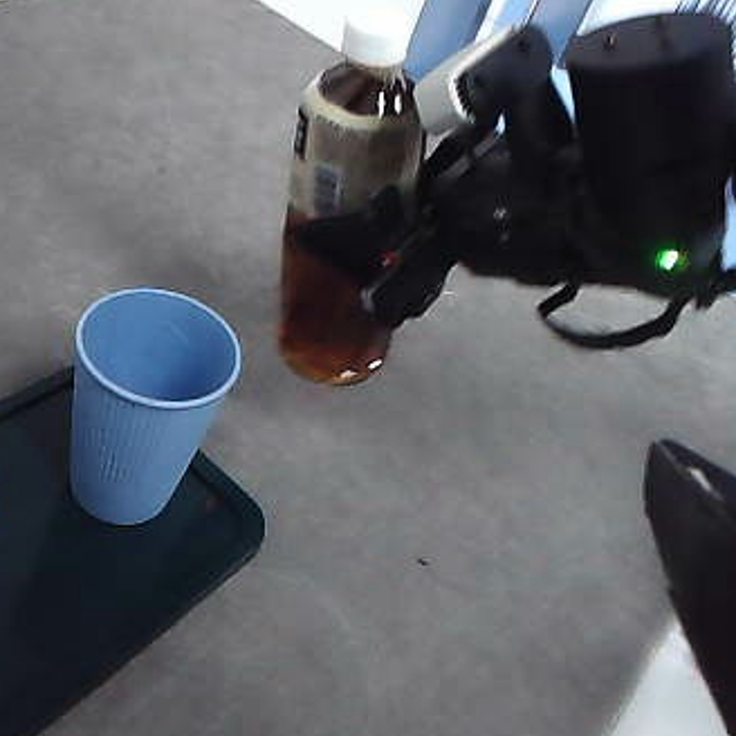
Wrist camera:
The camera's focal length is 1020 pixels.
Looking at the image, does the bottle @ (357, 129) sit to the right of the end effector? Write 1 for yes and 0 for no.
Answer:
1
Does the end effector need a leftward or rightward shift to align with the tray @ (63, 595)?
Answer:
left
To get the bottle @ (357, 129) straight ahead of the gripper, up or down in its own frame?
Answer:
down
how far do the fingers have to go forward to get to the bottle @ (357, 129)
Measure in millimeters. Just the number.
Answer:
370
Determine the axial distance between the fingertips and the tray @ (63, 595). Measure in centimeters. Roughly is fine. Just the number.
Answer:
31
